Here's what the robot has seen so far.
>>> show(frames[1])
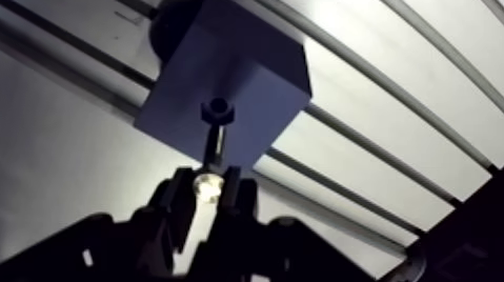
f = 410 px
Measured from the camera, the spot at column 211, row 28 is 0.20 m away.
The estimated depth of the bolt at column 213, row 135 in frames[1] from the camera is 0.20 m.
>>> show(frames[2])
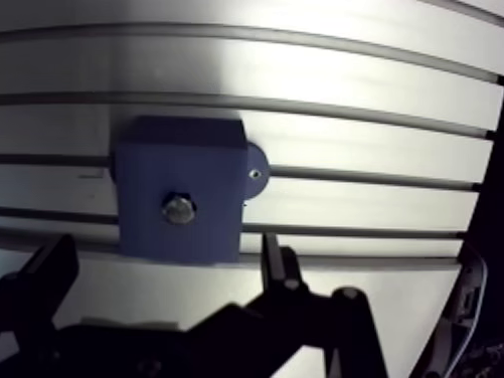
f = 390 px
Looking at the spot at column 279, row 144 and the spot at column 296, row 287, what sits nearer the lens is the spot at column 296, row 287.
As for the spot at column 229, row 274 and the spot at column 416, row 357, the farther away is the spot at column 416, row 357.
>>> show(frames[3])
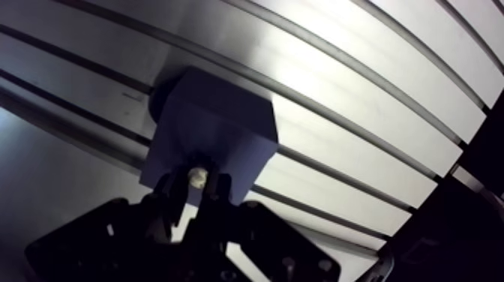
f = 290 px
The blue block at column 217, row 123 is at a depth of 0.18 m.
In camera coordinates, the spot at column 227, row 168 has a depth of 0.19 m.
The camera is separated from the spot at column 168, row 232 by 0.14 m.
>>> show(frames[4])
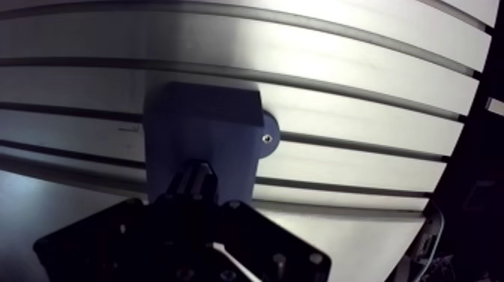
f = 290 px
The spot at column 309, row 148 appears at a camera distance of 0.26 m.
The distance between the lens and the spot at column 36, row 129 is 0.25 m.
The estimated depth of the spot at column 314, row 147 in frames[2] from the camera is 0.28 m.
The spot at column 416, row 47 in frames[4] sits 0.21 m from the camera.
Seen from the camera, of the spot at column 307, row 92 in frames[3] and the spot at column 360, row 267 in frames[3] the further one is the spot at column 360, row 267 in frames[3].
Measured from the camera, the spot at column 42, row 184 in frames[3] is 0.28 m away.
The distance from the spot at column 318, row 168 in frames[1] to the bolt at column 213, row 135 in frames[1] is 0.15 m.
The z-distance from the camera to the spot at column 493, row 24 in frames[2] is 0.25 m.
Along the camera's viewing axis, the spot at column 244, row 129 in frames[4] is 0.17 m out.
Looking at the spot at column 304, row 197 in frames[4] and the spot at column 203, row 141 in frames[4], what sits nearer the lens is the spot at column 203, row 141 in frames[4].
